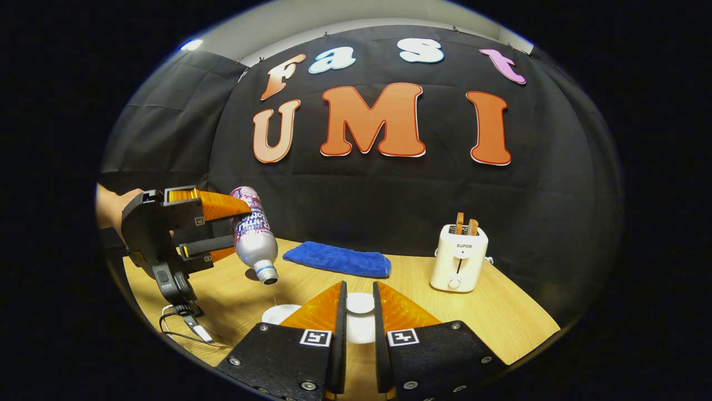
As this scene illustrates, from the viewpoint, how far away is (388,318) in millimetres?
87

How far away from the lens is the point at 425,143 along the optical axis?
1.647 ft

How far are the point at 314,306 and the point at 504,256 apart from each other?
0.667 m

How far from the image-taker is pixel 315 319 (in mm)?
86

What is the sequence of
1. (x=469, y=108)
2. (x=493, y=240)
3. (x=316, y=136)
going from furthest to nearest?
1. (x=316, y=136)
2. (x=493, y=240)
3. (x=469, y=108)

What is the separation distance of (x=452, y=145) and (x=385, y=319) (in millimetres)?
551

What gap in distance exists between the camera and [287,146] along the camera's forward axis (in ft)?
2.263

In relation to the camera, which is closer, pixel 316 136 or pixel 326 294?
pixel 326 294

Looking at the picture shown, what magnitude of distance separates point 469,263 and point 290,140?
791mm

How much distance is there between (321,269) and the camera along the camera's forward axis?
19.93 inches

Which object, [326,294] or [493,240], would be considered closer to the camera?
[326,294]

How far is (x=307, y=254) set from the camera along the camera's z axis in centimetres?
58.0

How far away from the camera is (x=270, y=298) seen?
32.2 centimetres

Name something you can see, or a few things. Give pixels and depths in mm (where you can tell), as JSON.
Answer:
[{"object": "bottle", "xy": [253, 234]}, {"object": "folded blue cloth", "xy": [336, 259], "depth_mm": 551}, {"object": "cream toaster", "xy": [459, 259], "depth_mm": 325}, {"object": "wooden table", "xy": [500, 317]}, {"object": "white teacup lid", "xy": [360, 305], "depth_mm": 110}]

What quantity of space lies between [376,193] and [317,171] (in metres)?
0.246

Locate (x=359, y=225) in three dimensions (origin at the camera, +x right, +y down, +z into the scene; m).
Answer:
(0.005, 0.082, 0.640)

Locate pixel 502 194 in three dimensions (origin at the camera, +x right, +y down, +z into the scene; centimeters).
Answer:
(45.4, -4.0, 42.9)

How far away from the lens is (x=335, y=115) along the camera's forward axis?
23.47 inches
